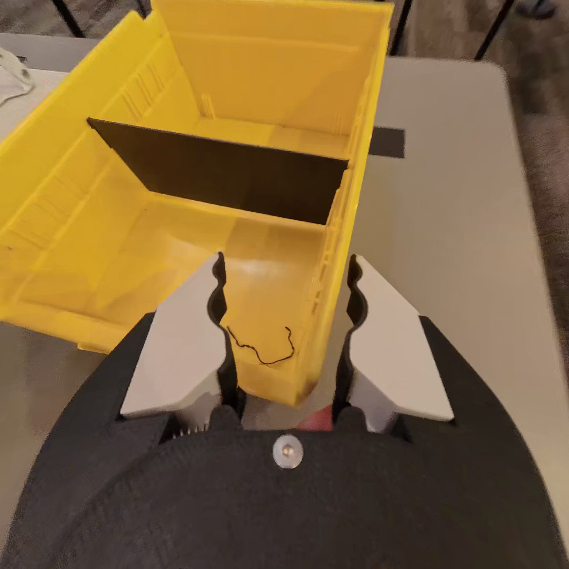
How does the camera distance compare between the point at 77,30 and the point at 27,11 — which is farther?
the point at 27,11

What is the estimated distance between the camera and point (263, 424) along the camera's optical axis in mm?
180

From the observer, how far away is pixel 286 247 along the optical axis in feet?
0.752

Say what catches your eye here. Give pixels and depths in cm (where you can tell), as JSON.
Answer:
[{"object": "black tape strip", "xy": [387, 142], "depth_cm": 27.7}, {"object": "grey table", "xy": [424, 240], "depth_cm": 22.8}, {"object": "black divider", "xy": [231, 173], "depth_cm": 19.5}, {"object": "yellow plastic bin", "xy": [273, 47], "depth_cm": 22.5}, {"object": "thin black thread", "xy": [266, 363]}]

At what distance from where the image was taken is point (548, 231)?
1046 mm

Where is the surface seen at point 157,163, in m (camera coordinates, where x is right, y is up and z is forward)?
(-0.107, 0.102, 0.208)

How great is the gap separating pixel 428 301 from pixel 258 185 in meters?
0.171

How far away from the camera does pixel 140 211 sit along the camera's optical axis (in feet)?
0.820

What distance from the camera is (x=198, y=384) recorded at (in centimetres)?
6.6

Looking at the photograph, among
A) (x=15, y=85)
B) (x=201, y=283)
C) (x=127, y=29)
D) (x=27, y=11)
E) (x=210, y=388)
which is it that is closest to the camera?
(x=210, y=388)

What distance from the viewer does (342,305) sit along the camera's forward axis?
0.209 m

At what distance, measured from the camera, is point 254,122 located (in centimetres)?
29.4

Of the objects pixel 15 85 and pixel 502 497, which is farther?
pixel 15 85

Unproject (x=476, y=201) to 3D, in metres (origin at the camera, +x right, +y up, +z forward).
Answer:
(0.188, 0.082, 0.241)

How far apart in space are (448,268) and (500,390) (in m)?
0.098

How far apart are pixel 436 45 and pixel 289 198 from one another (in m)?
2.272

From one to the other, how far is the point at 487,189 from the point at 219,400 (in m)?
0.309

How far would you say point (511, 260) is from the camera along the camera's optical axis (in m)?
0.216
